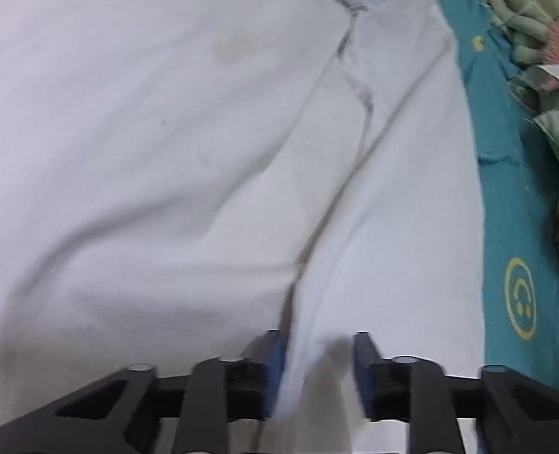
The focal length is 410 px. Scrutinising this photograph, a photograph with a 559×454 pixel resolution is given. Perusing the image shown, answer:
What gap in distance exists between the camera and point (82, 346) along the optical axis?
0.150 metres

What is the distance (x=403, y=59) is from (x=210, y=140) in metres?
0.213

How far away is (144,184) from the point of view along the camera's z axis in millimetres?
179

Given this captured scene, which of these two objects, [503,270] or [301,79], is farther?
[503,270]

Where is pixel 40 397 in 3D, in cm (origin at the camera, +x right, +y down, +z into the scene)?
(-9.7, 6.5, 13.5)

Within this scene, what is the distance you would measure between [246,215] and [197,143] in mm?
43

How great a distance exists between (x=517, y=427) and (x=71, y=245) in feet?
0.552

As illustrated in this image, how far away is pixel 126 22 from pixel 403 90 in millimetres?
212

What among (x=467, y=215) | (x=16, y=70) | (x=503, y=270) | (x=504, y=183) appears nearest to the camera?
(x=16, y=70)

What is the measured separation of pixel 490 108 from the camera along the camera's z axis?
0.426 meters

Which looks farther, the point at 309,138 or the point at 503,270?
the point at 503,270

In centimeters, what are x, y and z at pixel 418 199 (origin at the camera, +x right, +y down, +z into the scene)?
(8.9, -1.8, 25.5)

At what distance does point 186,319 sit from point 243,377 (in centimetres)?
7.8

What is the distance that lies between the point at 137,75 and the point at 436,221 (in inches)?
7.95

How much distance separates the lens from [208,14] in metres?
0.238

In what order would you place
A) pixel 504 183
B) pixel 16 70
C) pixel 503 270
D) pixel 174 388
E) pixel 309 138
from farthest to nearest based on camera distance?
pixel 504 183, pixel 503 270, pixel 309 138, pixel 16 70, pixel 174 388

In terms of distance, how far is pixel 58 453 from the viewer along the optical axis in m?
0.057

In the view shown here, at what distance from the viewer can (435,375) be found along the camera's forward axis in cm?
9.0

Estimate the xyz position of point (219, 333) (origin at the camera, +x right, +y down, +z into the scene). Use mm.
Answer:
(-27, 46, 177)

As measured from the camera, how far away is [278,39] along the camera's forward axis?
0.830ft

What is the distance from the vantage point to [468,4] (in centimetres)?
53.7

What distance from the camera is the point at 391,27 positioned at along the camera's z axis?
341 millimetres
